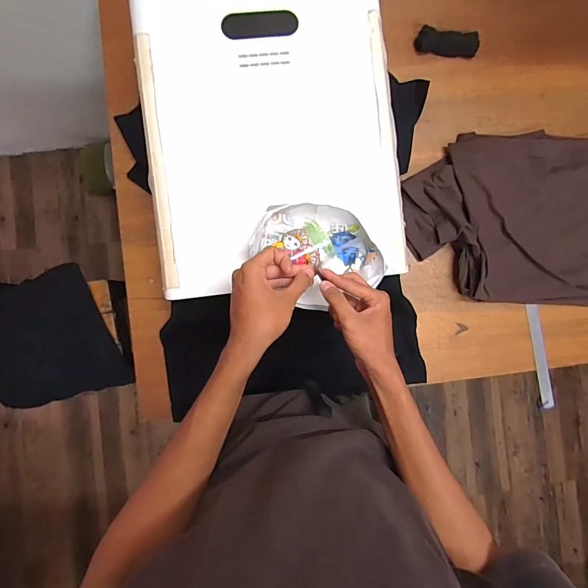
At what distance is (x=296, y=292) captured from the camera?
1.422 ft

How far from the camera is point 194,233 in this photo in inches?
22.90

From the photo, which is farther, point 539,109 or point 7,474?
point 7,474

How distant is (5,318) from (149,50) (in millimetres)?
779

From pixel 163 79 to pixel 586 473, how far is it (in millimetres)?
2172

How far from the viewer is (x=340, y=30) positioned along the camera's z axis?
58.5cm

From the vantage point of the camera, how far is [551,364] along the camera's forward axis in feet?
2.584

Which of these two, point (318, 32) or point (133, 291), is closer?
point (318, 32)

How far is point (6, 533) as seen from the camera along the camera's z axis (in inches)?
57.87

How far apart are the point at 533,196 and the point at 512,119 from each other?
7.13 inches

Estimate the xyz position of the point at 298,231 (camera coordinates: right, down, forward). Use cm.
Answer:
(0.7, -9.7, 55.9)

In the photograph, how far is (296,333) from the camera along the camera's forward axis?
0.753 m

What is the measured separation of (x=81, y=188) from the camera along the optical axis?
1500 mm

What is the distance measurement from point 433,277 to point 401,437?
0.455m

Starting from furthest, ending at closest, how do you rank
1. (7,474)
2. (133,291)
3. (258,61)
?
(7,474)
(133,291)
(258,61)

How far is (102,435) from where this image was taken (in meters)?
1.475

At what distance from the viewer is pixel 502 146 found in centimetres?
74.9

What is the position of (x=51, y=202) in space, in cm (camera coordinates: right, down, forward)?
(-102.1, -38.6, 151.1)

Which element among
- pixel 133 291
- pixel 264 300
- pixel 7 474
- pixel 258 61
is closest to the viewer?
pixel 264 300

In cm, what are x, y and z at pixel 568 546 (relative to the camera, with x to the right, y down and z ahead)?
(123.7, 113.9, 161.4)

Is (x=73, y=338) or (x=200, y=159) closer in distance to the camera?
(x=200, y=159)

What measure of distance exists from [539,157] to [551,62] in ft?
0.792

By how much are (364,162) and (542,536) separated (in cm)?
189.1
